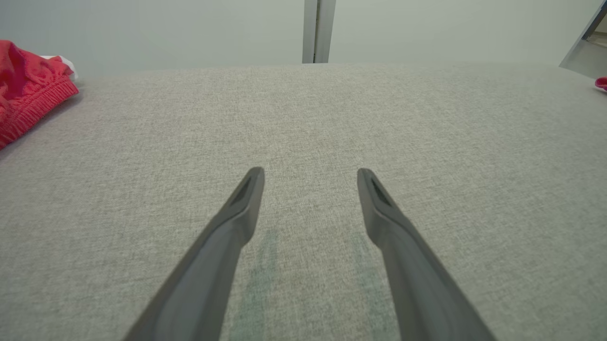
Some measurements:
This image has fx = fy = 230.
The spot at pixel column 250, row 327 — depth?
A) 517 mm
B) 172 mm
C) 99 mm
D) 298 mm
C) 99 mm
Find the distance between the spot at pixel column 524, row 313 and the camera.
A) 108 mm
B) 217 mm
A) 108 mm
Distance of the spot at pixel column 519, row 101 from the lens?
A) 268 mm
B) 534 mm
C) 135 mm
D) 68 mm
A) 268 mm
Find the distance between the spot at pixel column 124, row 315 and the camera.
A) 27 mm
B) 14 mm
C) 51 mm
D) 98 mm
D) 98 mm
